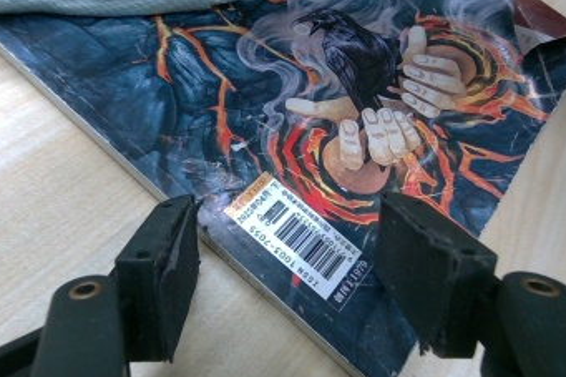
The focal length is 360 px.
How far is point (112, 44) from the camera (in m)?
0.141
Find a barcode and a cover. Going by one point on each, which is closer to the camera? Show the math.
Barcode: pixel (296, 235), depth ≈ 10.3 cm
Cover: pixel (279, 105), depth ≈ 13.5 cm
Depths: 10.3 < 13.5
Closer: barcode
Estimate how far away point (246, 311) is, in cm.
10.6
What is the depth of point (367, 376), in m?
0.103
